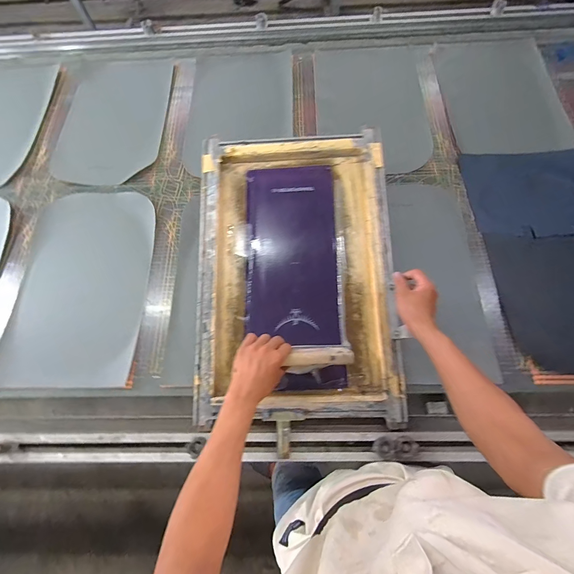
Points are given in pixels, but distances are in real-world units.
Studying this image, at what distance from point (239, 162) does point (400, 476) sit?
737mm

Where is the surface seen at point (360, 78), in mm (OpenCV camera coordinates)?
(259, -735, 1052)

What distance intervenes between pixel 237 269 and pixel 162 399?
1.073 feet

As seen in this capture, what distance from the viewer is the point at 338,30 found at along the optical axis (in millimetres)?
1001

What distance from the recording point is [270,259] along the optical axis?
2.268 ft

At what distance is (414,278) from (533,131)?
79.5cm

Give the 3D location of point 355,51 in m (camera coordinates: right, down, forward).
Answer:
(0.230, -0.797, 1.009)

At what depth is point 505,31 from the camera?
926mm

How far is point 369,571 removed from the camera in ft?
0.825

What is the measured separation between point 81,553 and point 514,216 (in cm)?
191.8

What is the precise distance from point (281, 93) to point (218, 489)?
991 mm

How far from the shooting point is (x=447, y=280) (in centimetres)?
75.0

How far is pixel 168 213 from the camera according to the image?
0.816 meters

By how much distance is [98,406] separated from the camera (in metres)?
0.634

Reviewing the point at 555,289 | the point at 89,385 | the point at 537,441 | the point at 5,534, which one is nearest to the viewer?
the point at 537,441

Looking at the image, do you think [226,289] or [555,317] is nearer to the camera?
[226,289]

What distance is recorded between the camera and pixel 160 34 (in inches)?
40.08

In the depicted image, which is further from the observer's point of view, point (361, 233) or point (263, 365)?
point (361, 233)

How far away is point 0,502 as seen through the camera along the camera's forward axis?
125.4 cm

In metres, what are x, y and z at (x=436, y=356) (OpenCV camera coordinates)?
(0.255, 0.118, 0.509)

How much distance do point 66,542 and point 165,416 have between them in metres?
1.128

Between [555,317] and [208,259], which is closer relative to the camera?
[208,259]

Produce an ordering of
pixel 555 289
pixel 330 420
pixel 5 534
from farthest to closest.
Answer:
1. pixel 5 534
2. pixel 555 289
3. pixel 330 420
